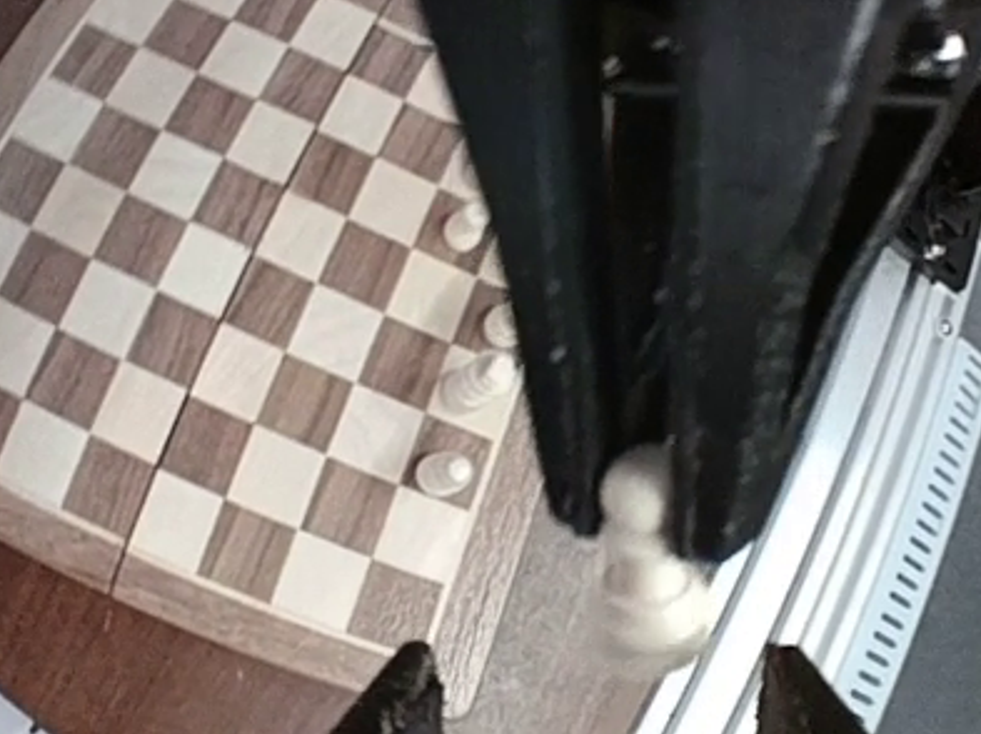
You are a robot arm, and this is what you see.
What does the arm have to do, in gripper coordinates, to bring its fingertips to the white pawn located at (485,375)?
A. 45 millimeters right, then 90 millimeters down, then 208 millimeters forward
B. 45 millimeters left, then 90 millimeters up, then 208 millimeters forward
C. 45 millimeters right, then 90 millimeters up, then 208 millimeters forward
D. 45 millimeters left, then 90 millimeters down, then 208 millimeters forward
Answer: D. 45 millimeters left, then 90 millimeters down, then 208 millimeters forward
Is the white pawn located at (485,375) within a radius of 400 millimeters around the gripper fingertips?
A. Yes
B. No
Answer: A. Yes
